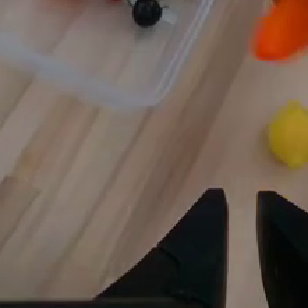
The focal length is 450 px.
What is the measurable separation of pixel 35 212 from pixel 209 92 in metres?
0.169

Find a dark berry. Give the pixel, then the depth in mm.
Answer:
[148, 11], 377 mm

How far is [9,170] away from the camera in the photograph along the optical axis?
0.334 meters

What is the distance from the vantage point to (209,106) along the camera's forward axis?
0.377 m

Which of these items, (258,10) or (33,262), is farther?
(258,10)

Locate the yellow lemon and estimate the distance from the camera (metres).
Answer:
(293,135), 0.341 metres

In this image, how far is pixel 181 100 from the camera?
1.230 feet

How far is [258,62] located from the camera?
0.400 meters

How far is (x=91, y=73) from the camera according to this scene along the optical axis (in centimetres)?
37.0

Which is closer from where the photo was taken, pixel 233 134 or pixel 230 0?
pixel 233 134

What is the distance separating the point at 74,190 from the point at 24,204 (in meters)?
0.035

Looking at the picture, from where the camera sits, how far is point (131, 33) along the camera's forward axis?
0.389 metres

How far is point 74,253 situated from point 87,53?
0.160 meters

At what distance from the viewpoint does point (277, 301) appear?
8.7 centimetres

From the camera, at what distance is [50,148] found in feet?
1.128

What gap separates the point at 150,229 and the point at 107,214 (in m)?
0.032

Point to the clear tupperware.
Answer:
[4, 23]

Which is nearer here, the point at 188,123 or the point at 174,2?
the point at 188,123

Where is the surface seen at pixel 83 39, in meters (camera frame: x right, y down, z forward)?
(-0.058, -0.095, 0.379)

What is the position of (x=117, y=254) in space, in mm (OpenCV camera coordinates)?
(-24, 70, 323)
